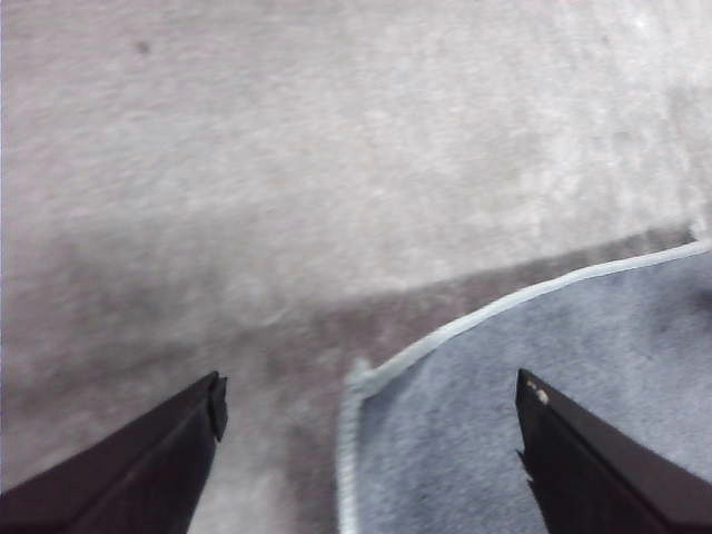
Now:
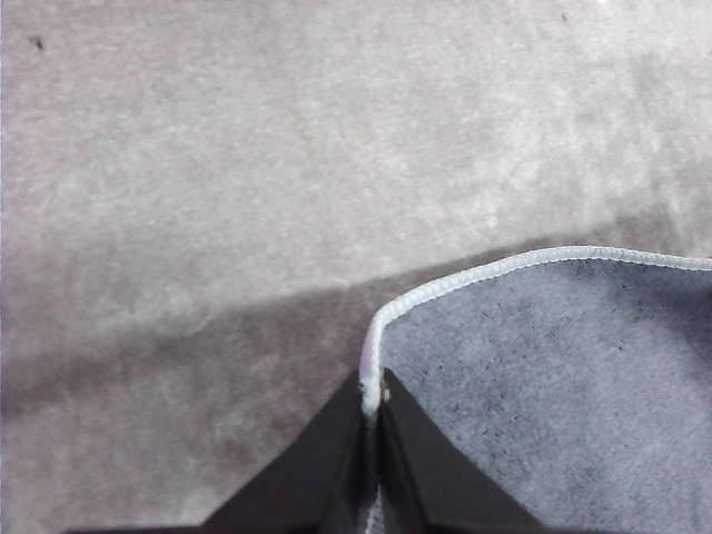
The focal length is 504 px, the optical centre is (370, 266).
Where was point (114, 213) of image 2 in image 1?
[205, 209]
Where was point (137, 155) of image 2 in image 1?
[226, 156]
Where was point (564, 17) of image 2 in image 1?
[606, 38]
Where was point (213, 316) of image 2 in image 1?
[286, 309]
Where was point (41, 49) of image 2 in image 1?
[147, 54]
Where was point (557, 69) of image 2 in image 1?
[599, 88]
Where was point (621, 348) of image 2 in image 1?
[650, 358]
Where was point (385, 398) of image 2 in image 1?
on the gripper
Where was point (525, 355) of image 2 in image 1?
[563, 360]
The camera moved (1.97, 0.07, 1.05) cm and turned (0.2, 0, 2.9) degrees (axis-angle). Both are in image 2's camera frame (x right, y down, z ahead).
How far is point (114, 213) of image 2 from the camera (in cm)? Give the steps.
Same point in image 1: (205, 209)
Lens distortion: small
Without the rotation = (205, 209) rotated by (-0.2, 0, -2.9) degrees = (202, 219)
Parallax in x = 202 − 114 = 88 px
Pixels from centre = 202 − 370 = -168 px
Depth = (focal length × move right − pixels from centre × move ahead) / parallax = (504 × 1.97 − (-168) × 1.05) / 88 = (992.88 − (-176.4)) / 88 = 1169.28 / 88 = 13.3 cm
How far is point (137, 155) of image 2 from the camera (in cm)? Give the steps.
Same point in image 1: (226, 156)
Lens distortion: small
Without the rotation = (226, 156) rotated by (-0.2, 0, -2.9) degrees = (221, 165)
Parallax in x = 221 − 137 = 84 px
Pixels from centre = 221 − 370 = -149 px
Depth = (focal length × move right − pixels from centre × move ahead) / parallax = (504 × 1.97 − (-149) × 1.05) / 84 = (992.88 − (-156.45)) / 84 = 1149.33 / 84 = 13.7 cm
